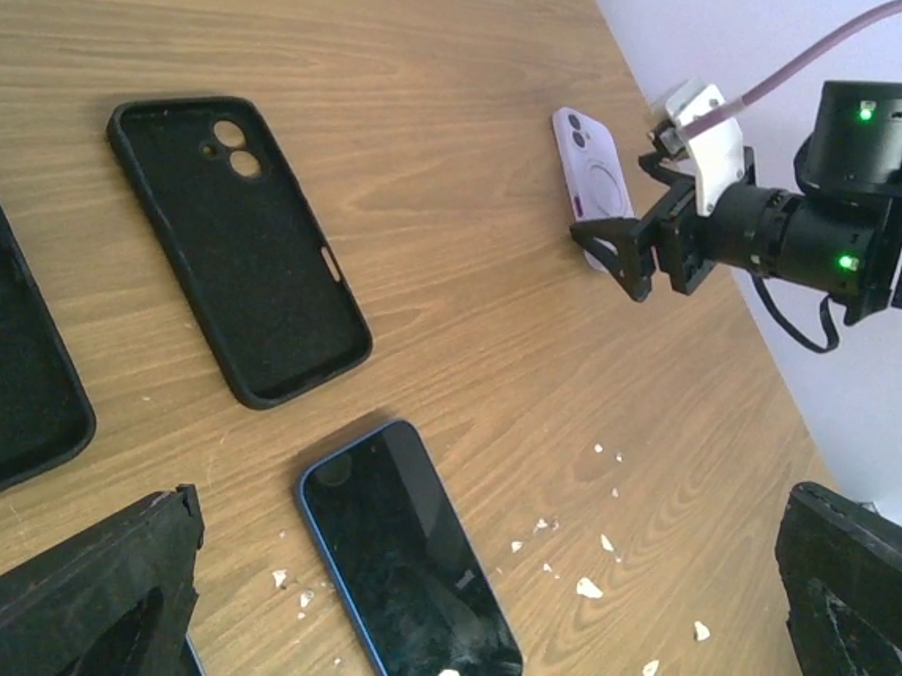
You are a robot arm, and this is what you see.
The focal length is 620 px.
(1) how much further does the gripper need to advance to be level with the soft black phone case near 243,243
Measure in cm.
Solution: ~20.7 cm.
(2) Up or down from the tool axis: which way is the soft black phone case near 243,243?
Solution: Down.
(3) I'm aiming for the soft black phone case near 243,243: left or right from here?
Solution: Left.
